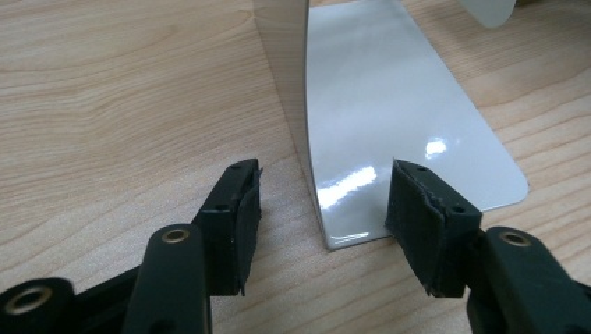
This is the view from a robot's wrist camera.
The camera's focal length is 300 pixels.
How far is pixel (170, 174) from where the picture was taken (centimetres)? ~11.8 centimetres
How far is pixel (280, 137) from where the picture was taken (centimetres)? ~12.8 centimetres
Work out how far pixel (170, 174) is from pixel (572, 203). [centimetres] ~15.5 centimetres
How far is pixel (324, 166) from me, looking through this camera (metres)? ~0.121 metres
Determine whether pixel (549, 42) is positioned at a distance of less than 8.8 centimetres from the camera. no
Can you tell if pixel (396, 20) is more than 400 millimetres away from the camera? no
